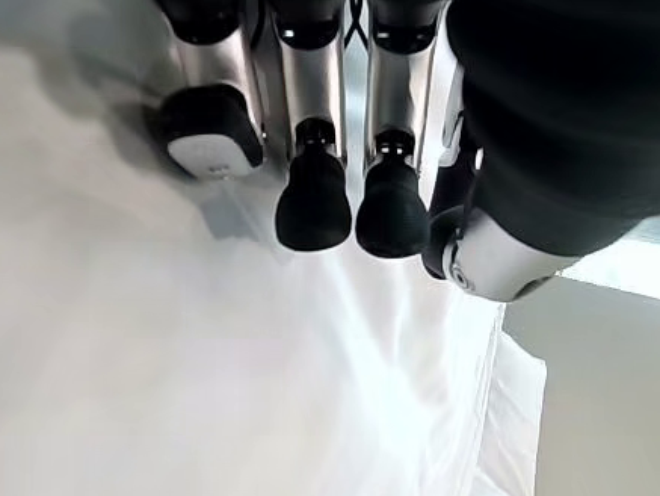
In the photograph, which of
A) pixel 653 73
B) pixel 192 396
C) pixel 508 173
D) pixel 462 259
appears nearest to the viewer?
pixel 653 73

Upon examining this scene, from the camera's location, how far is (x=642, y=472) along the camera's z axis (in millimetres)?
947

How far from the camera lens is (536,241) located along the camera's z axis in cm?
7.5

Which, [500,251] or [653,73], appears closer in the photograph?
[653,73]

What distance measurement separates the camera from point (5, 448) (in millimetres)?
87

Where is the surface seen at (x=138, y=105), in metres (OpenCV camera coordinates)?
(-0.039, -0.029, 0.102)

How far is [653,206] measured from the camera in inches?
2.39

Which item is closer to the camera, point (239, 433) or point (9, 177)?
point (9, 177)

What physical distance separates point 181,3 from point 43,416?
0.081m

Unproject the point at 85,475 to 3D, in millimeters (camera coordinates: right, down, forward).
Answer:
(-48, 45, 101)

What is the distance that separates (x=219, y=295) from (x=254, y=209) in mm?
27

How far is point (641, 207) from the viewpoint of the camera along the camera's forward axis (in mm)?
60

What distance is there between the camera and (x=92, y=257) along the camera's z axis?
9.7 cm

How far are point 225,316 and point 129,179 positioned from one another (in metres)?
0.047

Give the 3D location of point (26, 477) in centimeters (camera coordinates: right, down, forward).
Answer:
(-5.3, 4.0, 9.0)

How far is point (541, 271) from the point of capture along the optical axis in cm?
8.5

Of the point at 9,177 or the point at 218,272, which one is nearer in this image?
the point at 9,177

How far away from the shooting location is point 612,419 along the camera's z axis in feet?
3.367

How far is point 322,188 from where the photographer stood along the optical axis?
127mm

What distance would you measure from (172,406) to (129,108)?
69 millimetres

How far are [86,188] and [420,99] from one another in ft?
0.258

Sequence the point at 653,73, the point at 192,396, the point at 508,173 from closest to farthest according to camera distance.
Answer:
1. the point at 653,73
2. the point at 508,173
3. the point at 192,396
